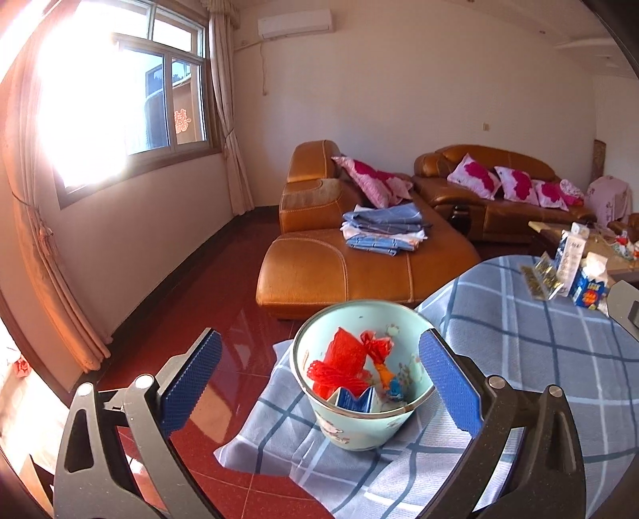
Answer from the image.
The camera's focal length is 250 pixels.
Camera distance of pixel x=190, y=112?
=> About 181.4 cm.
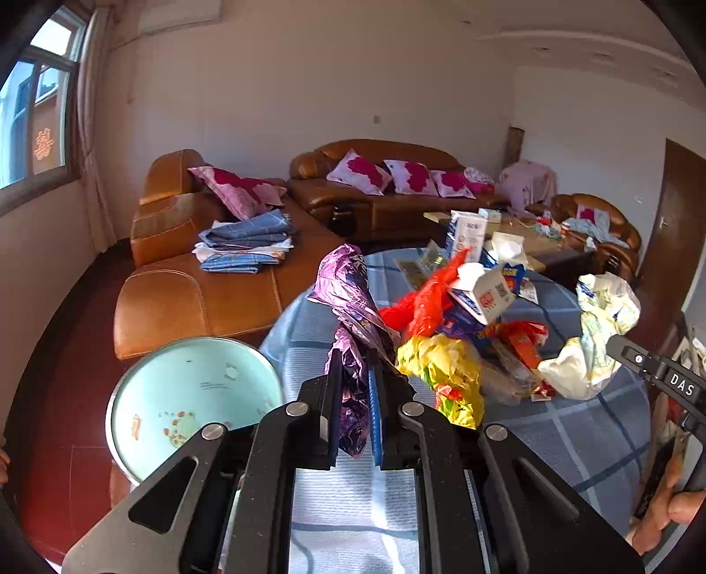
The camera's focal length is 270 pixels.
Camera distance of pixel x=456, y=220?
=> About 40.6 cm.
